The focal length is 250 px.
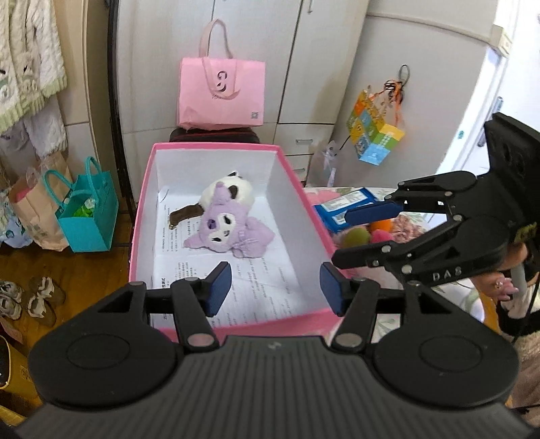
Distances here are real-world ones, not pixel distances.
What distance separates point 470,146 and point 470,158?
0.063m

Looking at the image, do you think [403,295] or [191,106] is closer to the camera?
[403,295]

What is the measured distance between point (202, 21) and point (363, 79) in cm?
77.0

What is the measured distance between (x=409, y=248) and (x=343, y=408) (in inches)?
5.44

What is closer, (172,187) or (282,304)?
(282,304)

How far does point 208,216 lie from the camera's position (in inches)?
13.09

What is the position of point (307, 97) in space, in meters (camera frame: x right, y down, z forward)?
(0.163, -0.522, 1.104)

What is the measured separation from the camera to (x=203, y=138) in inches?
34.25

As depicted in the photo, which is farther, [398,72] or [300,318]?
[398,72]

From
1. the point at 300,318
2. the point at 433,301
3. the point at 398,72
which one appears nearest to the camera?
the point at 433,301

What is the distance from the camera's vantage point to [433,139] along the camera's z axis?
73.8 cm

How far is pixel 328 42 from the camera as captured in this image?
0.933 meters

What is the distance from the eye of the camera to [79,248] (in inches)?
30.14

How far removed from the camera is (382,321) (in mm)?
318

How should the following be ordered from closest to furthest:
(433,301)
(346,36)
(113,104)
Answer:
(433,301), (113,104), (346,36)

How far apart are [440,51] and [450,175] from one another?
794 millimetres

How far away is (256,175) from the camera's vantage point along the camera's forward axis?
433 mm

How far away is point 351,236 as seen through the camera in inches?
15.81

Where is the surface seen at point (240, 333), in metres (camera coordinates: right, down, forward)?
(-0.026, 0.101, 0.185)

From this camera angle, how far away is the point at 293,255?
0.358 metres

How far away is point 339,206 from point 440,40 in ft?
2.559

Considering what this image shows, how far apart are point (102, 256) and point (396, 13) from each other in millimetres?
1743

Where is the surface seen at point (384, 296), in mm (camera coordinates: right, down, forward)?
(44, 35, 89)
